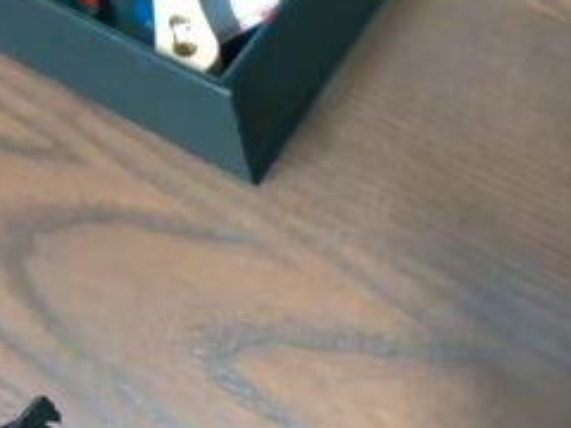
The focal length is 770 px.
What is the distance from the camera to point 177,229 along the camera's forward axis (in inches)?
13.41

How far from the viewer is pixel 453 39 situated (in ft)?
1.22

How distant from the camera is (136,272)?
0.34 m

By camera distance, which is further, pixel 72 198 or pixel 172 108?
pixel 72 198

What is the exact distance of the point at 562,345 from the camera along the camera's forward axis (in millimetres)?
309

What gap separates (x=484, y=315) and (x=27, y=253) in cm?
19.0

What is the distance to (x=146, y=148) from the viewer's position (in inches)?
14.04

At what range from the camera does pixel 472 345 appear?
12.27 inches

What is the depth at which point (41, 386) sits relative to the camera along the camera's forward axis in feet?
1.04

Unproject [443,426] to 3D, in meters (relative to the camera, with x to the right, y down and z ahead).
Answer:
(0.063, 0.084, 0.300)

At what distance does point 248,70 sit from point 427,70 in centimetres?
11.9

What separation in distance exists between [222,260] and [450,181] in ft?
0.34

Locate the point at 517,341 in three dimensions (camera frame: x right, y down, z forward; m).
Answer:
(0.096, 0.053, 0.311)

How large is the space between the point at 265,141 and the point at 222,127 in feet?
0.09

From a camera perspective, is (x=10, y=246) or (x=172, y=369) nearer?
(x=172, y=369)

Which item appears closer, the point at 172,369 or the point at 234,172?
the point at 172,369

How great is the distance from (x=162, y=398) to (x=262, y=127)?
0.11m

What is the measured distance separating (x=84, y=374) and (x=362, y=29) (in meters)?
0.20

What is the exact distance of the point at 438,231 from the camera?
1.090 feet

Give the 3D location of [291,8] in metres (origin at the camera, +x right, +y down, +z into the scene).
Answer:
(0.003, -0.076, 0.290)

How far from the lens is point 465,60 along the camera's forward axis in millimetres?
366
